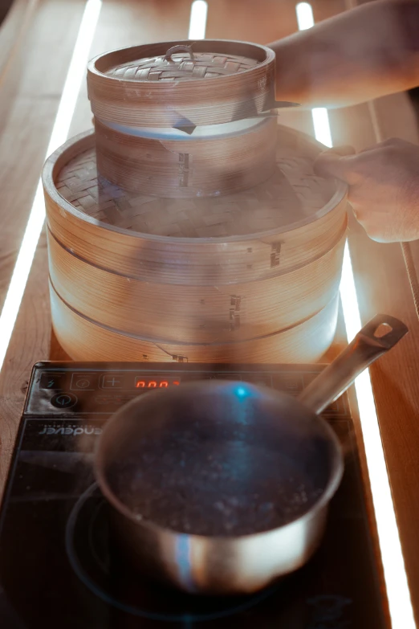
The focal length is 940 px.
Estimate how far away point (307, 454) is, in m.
0.711
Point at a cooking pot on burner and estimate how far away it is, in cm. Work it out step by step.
Location: (235, 440)
Opposite edges: (124, 546), (406, 332)
Size in pixels = √((406 - 124)² + (546 - 332)²) = 354 px
Actual size ≈ 26.4 cm
Depth = focal length · actual size / size in pixels = 940 · 26.4 / 354 = 70.1 cm
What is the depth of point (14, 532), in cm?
72.6
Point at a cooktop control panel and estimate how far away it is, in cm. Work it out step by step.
Location: (149, 377)
Opposite edges: (29, 391), (344, 396)
Size in pixels = √((344 - 29)² + (396 - 391)²) = 315 px
Actual size ≈ 27.9 cm
Depth = focal length · actual size / size in pixels = 940 · 27.9 / 315 = 83.3 cm
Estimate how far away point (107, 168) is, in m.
0.874
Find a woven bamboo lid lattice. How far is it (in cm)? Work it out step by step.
Location: (182, 83)
Opposite edges: (89, 89), (274, 78)
Size in pixels = √((274 - 89)² + (89 - 78)²) = 185 px
Actual size ≈ 16.0 cm
Depth = focal length · actual size / size in pixels = 940 · 16.0 / 185 = 81.3 cm
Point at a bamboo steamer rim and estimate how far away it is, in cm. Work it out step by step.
Location: (78, 214)
Opposite edges: (44, 183), (328, 212)
Size in pixels = √((328 - 44)² + (212 - 183)²) = 285 px
Actual size ≈ 26.5 cm
Depth = focal length · actual size / size in pixels = 940 · 26.5 / 285 = 87.4 cm
